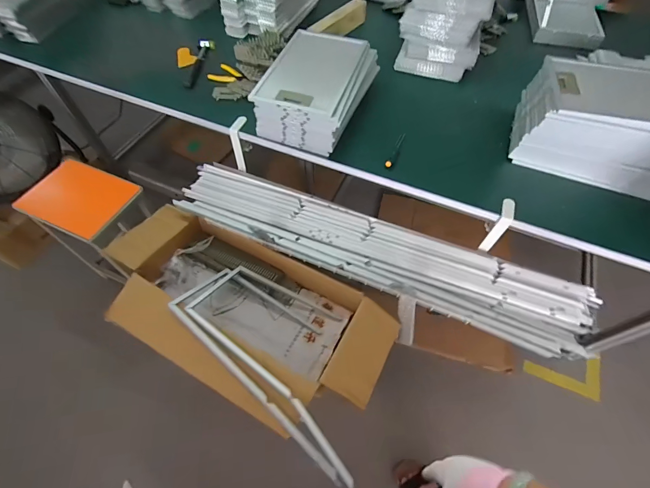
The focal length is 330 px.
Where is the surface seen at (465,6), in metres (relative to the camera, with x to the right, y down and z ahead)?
(0.358, -0.606, 0.846)

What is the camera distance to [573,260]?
148.4cm

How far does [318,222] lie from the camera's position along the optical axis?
35.96 inches

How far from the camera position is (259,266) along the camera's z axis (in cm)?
98.1

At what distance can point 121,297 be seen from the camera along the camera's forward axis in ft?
2.761

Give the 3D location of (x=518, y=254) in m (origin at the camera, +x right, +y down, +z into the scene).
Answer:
(0.962, 0.054, 1.643)

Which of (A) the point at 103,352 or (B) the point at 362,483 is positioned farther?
(A) the point at 103,352

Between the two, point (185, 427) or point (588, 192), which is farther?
point (185, 427)

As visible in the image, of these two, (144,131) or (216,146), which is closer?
(144,131)

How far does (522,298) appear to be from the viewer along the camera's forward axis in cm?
79.3

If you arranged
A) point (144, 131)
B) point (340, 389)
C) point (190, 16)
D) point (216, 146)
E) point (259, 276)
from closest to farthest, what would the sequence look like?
point (340, 389) → point (259, 276) → point (190, 16) → point (144, 131) → point (216, 146)

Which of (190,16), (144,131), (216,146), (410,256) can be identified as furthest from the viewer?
(216,146)

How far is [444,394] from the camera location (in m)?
1.162

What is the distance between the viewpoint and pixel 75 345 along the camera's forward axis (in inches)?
41.65

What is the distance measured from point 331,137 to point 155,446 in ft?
4.049

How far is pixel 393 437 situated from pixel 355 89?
1.065m

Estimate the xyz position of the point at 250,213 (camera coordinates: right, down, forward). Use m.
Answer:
(-0.216, -0.089, 0.957)

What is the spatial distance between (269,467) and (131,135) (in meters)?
1.655

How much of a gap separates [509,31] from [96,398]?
6.125ft

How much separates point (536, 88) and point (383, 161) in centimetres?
39.2

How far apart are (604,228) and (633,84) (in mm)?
317

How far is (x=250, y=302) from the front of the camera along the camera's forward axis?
979 millimetres

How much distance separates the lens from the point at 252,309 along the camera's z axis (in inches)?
38.31
